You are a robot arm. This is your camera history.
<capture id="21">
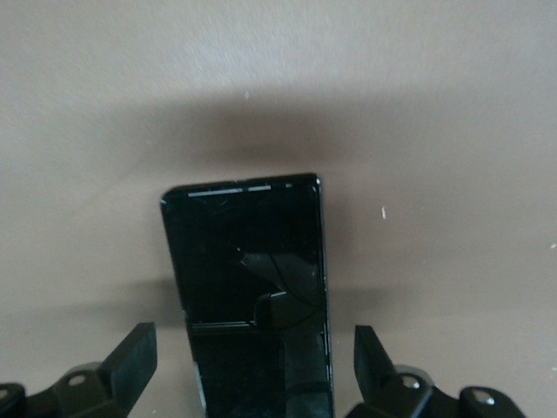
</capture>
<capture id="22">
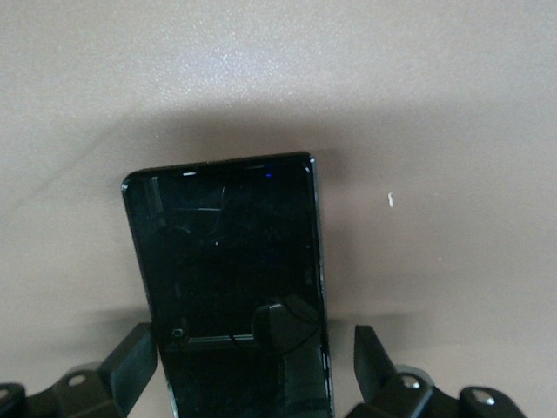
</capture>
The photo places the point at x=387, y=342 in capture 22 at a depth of 15.3 cm.
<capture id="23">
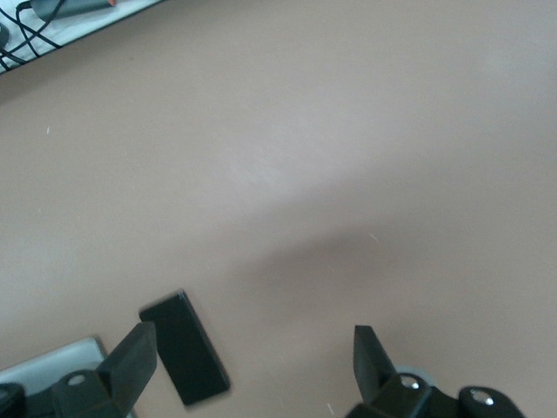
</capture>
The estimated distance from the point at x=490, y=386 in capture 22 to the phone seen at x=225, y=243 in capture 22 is 14.6 cm.
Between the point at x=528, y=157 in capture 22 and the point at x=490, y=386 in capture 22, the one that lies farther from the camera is the point at x=490, y=386 in capture 22.
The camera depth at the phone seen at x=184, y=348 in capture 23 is 46.8 cm.
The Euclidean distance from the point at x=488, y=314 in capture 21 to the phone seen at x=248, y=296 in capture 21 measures 13.0 cm.
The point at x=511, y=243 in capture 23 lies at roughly 43.5 cm from the camera.
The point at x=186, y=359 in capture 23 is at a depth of 46.9 cm.
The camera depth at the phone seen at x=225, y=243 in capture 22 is 12.8 cm.
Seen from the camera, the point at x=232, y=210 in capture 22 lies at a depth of 12.4 cm.
